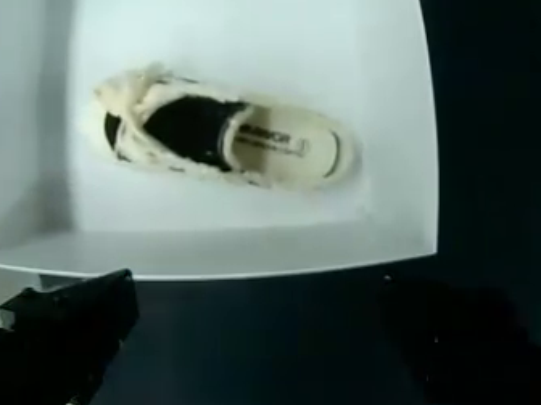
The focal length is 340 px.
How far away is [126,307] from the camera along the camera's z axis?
0.094 m

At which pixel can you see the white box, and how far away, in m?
(21,85), 0.278 m

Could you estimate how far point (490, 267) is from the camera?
14.84 inches

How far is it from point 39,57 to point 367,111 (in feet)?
1.243

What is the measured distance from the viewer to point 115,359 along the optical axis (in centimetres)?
36.6

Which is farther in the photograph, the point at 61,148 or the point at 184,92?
the point at 61,148

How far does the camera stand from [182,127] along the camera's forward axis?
10.56 inches

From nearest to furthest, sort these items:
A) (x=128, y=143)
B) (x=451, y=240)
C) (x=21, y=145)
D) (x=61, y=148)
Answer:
(x=128, y=143), (x=21, y=145), (x=61, y=148), (x=451, y=240)

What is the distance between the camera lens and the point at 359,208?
35.3 cm

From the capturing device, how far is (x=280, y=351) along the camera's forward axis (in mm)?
373

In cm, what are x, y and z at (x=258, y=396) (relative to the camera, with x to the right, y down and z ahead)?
(-1.2, 24.8, 38.2)

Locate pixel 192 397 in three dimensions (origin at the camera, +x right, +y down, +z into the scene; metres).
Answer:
(-0.095, 0.255, 0.379)

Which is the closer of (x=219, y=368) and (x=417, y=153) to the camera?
(x=417, y=153)

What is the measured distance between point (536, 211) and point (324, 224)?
1.049 ft

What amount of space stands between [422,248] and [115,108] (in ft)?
0.883

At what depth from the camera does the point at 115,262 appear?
0.235m

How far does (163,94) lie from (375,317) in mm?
330

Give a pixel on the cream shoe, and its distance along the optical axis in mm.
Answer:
(224, 134), 253 mm

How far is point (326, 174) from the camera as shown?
0.313 meters
